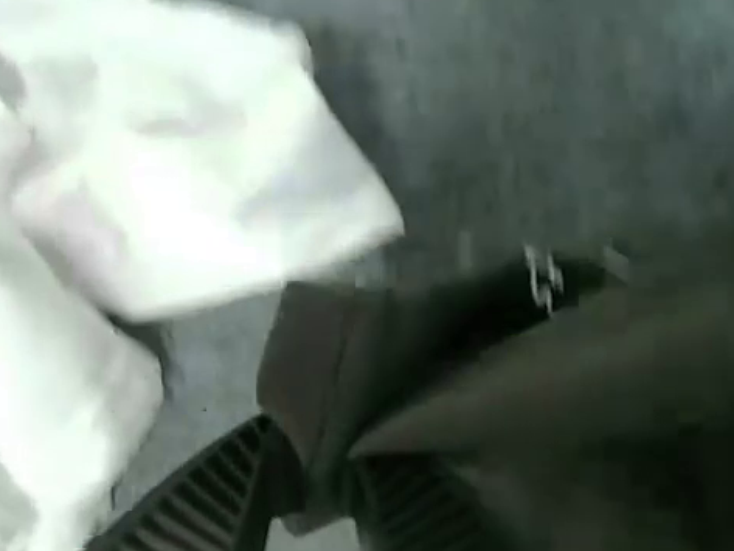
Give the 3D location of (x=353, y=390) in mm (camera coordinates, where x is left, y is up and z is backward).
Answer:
(3, -21, -130)

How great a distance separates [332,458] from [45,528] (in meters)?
0.136

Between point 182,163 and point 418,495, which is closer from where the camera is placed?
point 418,495

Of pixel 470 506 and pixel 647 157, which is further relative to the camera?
pixel 647 157

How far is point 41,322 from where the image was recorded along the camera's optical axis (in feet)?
0.645

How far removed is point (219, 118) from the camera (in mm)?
226

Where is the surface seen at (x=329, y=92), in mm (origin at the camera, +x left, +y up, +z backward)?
(13, 62, -239)

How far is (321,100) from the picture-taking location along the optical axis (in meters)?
0.216

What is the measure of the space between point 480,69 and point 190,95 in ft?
0.315

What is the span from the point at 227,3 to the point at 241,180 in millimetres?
69

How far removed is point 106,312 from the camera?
22.5 centimetres

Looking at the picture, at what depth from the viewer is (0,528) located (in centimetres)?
20.1

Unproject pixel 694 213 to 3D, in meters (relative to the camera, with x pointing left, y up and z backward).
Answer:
(-0.105, 0.020, -0.230)

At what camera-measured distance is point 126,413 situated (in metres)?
0.215

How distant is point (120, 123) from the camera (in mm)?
231

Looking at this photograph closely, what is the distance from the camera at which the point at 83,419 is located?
0.207m

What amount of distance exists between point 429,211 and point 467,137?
28 mm

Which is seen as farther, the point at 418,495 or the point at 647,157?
the point at 647,157

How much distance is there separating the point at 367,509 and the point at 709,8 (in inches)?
8.14

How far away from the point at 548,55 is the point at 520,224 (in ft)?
0.184

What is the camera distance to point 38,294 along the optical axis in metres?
0.197
